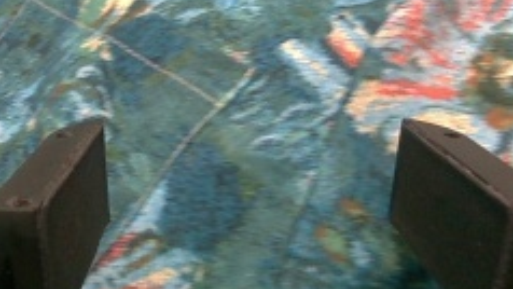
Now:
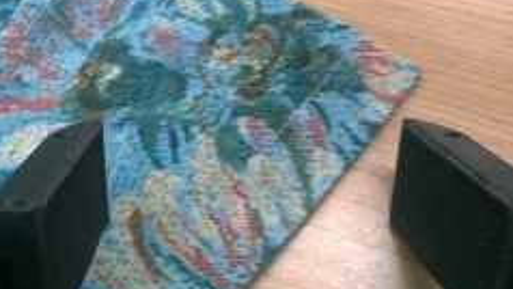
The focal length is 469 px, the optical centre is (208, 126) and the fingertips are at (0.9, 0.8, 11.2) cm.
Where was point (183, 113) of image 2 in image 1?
out of view
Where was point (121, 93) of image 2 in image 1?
out of view
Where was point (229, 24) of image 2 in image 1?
out of view
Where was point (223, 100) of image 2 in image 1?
out of view
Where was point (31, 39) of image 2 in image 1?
[425, 23]
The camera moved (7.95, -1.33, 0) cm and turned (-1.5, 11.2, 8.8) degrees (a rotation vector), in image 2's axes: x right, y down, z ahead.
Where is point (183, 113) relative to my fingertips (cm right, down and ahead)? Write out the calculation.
In image 1: out of view, so can't triangulate
Depth by eye ~ 12.5 cm
Right of the camera = (x - centre x) * depth / focal length = (183 - 208) * 12.5 / 469 = -0.7 cm
Down from the camera = (y - centre y) * depth / focal length = (113 - 126) * 12.5 / 469 = -0.3 cm
Offset = (right, down, depth) - fingertips = (-0.7, -0.3, 12.5) - (0.9, 0.8, 11.2) = (-1.6, -1.1, 1.3) cm
Between the fingers? no
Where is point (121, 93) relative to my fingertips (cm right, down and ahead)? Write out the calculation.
In image 1: out of view, so can't triangulate
Depth by eye ~ 13.0 cm
Right of the camera = (x - centre x) * depth / focal length = (121 - 208) * 13.0 / 469 = -2.4 cm
Down from the camera = (y - centre y) * depth / focal length = (93 - 126) * 13.0 / 469 = -0.9 cm
Offset = (right, down, depth) - fingertips = (-2.4, -0.9, 13.0) - (0.9, 0.8, 11.2) = (-3.3, -1.7, 1.8) cm
Between the fingers? no
